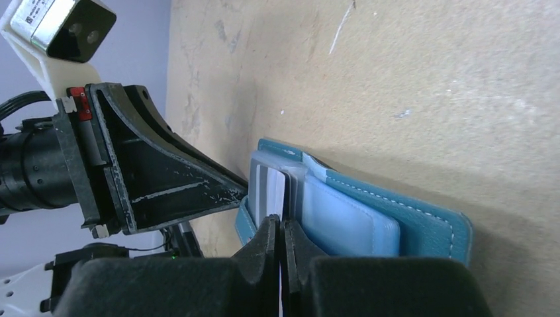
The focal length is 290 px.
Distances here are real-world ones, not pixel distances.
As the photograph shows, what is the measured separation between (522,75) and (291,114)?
0.12 m

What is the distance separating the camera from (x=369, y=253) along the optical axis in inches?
3.92

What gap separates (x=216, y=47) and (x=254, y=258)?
0.26 m

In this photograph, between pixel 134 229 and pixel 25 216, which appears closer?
pixel 134 229

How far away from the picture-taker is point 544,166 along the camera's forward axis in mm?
74

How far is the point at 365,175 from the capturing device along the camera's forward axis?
0.13 metres

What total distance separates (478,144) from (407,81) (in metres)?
0.04

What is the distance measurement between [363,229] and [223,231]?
212mm

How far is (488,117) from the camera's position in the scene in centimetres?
8.5

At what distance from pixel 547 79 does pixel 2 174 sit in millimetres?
273

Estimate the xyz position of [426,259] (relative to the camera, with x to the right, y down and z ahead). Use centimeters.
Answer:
(1.7, 1.2, 3.3)

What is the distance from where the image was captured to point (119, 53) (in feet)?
1.70

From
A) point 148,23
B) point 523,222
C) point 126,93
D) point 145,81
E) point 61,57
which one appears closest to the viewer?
point 523,222

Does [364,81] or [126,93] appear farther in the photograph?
[126,93]

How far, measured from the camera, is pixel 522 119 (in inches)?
3.07

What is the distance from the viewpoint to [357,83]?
0.431 ft

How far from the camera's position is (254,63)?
0.22 m

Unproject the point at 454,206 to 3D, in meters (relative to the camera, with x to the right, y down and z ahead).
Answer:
(0.058, 0.016, 0.094)

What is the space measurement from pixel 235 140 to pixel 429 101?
0.597 feet

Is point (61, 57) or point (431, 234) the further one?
point (61, 57)

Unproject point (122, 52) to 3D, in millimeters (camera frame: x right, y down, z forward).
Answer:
(-285, -191, 520)

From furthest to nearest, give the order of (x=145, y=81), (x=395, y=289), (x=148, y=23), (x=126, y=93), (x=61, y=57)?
(x=145, y=81)
(x=148, y=23)
(x=126, y=93)
(x=61, y=57)
(x=395, y=289)

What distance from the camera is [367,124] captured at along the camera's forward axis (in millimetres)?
126
